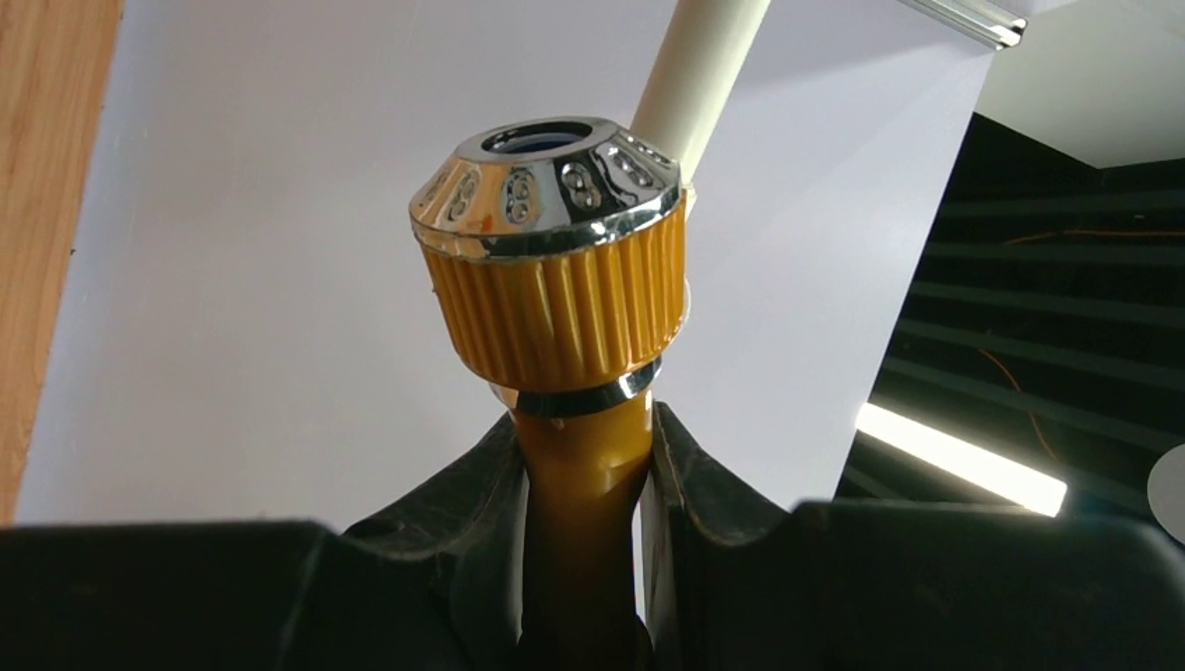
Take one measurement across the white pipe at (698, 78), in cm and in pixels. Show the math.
Actual span ≈ 2.4 cm
Endpoints: (657, 60), (728, 92)
Span in the image = √((728 − 657)² + (92 − 60)²) = 78 px
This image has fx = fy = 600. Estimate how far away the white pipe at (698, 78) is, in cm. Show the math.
Distance from the camera = focal length × actual span ÷ span in the image = 600 × 2.4 ÷ 78 = 18.5 cm
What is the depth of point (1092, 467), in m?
1.545
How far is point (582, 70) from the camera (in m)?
0.660
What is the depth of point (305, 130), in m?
0.607
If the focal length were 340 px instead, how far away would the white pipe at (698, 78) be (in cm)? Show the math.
Distance from the camera = focal length × actual span ÷ span in the image = 340 × 2.4 ÷ 78 = 10.5 cm
